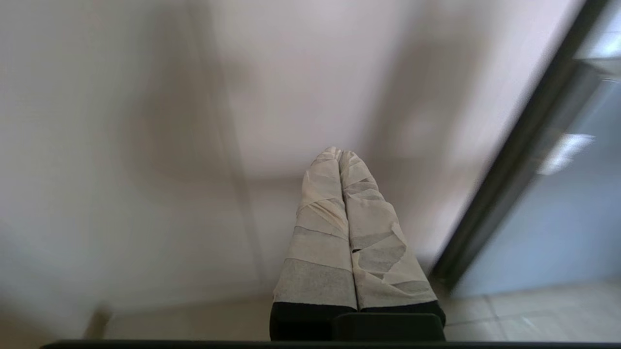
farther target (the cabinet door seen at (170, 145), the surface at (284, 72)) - the cabinet door seen at (170, 145)
